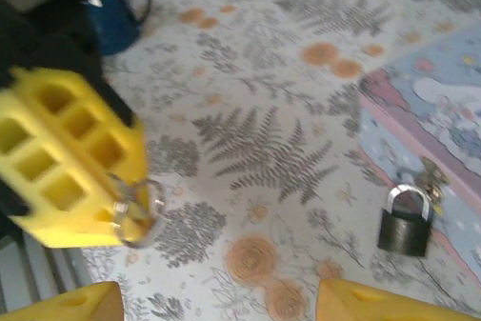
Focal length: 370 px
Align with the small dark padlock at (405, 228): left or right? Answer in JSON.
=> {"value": "right"}
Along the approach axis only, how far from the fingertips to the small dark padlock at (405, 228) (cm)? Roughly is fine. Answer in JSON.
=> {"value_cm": 13}
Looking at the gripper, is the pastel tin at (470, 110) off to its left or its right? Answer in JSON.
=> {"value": "right"}
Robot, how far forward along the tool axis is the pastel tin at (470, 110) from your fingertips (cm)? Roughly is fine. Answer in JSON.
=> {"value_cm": 15}
